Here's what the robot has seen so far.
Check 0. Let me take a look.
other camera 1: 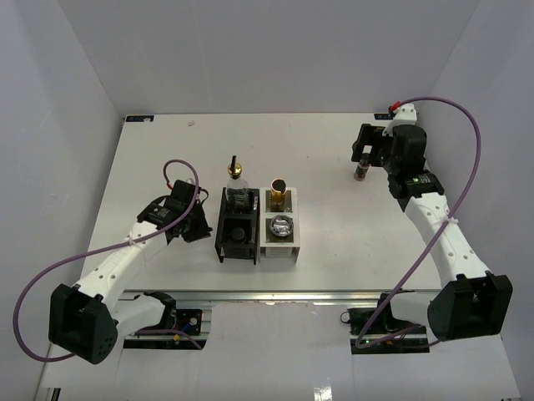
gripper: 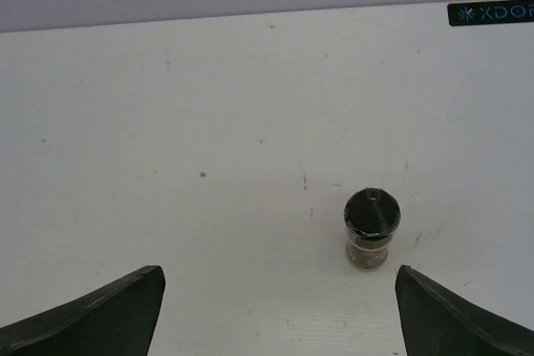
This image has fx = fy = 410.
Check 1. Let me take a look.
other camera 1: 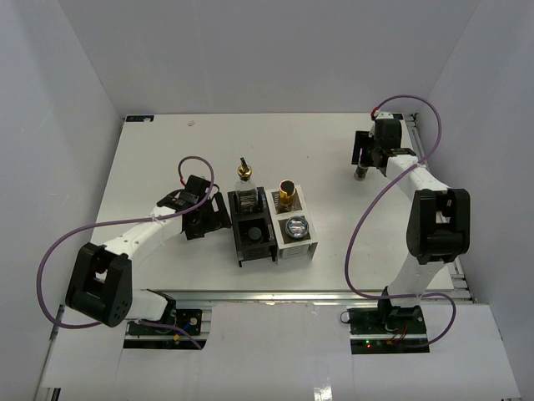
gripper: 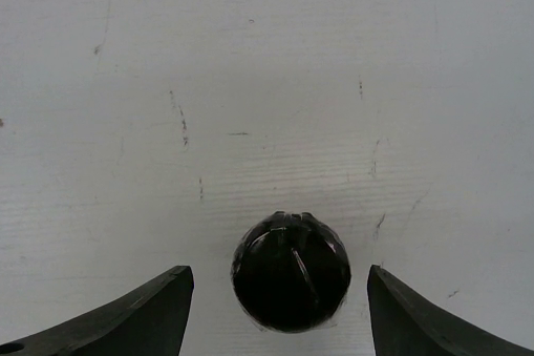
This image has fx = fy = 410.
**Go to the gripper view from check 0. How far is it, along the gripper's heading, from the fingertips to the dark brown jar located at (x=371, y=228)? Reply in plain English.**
Close to 0.109 m.

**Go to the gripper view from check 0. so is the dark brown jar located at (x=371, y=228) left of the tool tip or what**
no

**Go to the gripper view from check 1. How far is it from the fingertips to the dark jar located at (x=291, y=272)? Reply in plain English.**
0.014 m in a straight line.

